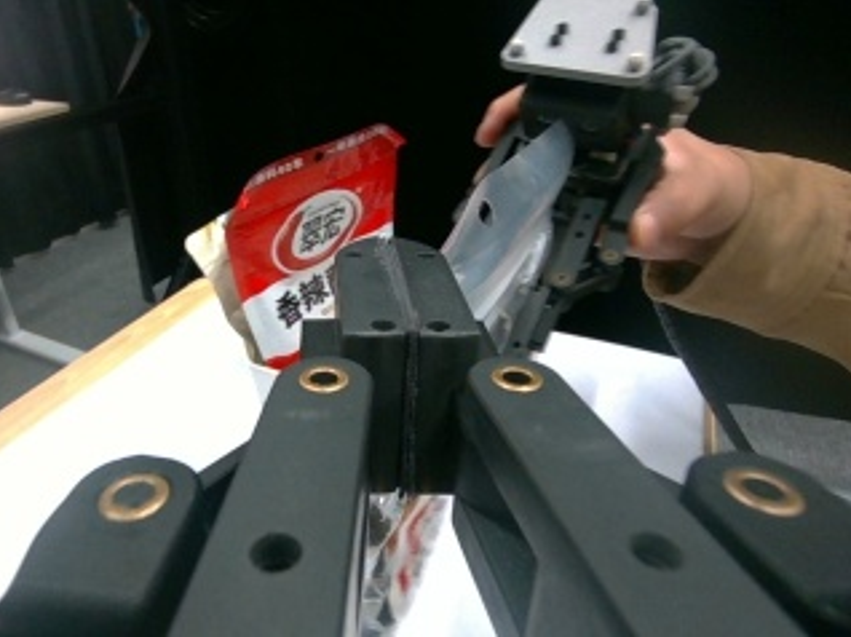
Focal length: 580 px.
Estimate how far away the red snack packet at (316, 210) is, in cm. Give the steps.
True size ≈ 16.8 cm
Edges: (245, 312), (376, 126)
Size in pixels = sqrt((376 - 245)^2 + (312 - 126)^2) = 228 px
Depth = focal length * true size / size in pixels = 580 * 16.8 / 228 = 42.7 cm
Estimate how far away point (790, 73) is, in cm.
74.7
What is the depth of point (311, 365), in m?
0.082
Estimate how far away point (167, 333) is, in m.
0.622
